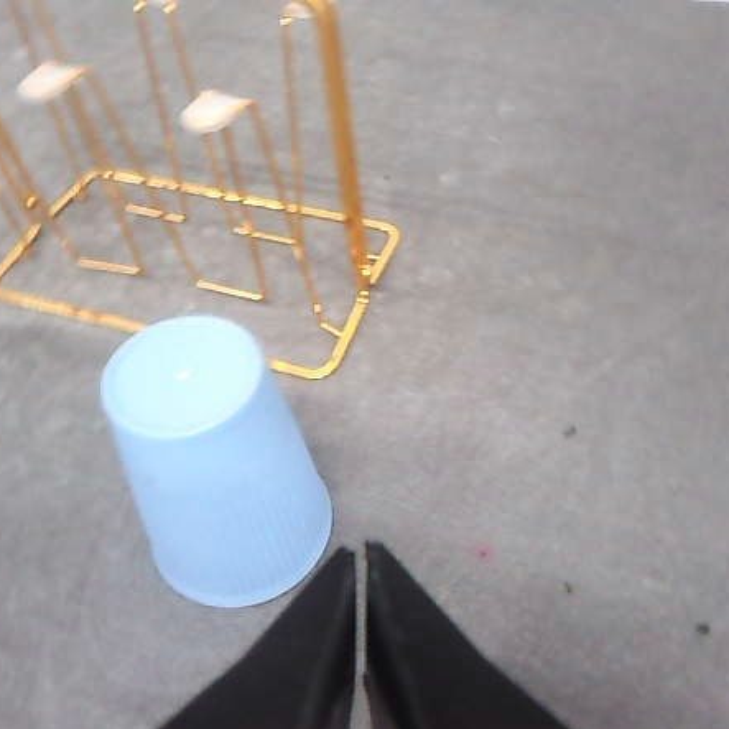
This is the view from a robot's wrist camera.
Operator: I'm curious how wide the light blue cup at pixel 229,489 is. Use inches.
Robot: ~2.6 in.
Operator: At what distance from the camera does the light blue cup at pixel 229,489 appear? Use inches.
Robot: ~10.6 in.
